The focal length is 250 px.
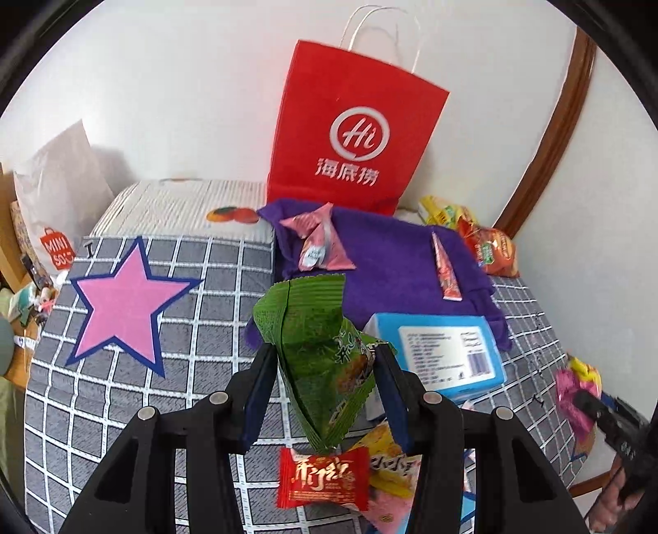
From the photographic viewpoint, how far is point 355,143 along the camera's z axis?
31.8cm

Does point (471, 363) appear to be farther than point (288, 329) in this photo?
Yes

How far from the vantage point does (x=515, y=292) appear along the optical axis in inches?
17.46

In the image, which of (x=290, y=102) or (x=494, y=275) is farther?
(x=494, y=275)

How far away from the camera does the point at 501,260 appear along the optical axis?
432 millimetres

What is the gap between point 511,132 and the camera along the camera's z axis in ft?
1.374

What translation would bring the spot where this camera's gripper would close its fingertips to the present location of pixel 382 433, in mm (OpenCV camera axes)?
(45, 80, 37)

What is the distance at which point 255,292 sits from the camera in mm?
277

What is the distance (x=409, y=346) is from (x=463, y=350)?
0.067m

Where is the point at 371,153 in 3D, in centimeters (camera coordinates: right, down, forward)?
(6.9, -19.3, 33.1)

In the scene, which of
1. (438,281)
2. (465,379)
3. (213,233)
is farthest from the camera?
(438,281)

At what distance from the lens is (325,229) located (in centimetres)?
29.5

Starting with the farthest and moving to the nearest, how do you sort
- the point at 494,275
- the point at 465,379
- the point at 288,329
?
the point at 494,275
the point at 465,379
the point at 288,329

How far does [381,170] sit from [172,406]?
0.402 meters

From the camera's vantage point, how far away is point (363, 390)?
0.109 meters

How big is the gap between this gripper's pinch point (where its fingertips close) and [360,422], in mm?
126

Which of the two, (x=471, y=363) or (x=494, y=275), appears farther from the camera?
(x=494, y=275)

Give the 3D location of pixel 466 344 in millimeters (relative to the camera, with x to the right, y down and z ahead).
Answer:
(147, 61, 227)

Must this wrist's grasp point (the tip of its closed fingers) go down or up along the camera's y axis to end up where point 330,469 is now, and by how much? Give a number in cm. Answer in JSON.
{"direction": "down", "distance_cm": 10.4}

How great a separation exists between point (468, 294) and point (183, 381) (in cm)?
41.0

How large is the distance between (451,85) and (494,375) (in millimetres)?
515

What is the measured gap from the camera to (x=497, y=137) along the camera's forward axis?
0.432 m

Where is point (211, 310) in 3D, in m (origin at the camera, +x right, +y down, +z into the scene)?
(-0.118, 0.027, 0.247)

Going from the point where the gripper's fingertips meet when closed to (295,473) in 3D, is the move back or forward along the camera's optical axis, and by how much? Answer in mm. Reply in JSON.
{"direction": "forward", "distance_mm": 27}

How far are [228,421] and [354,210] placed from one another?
36.4 cm

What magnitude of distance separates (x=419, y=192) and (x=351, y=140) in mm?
292

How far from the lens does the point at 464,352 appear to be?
0.220m
